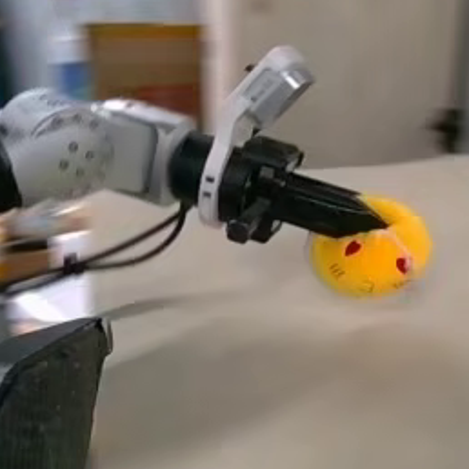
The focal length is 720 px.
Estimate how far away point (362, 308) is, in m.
0.504
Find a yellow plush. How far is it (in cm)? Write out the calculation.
Location: (364, 266)
Endpoints: (327, 285), (418, 216)
Apparent size = √((418 − 327)² + (285 − 216)²) = 114 px
Physical size ≈ 7.6 cm
Depth = focal length × physical size / apparent size = 720 × 7.6 / 114 = 48.0 cm
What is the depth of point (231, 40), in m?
1.097
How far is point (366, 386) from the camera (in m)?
0.417
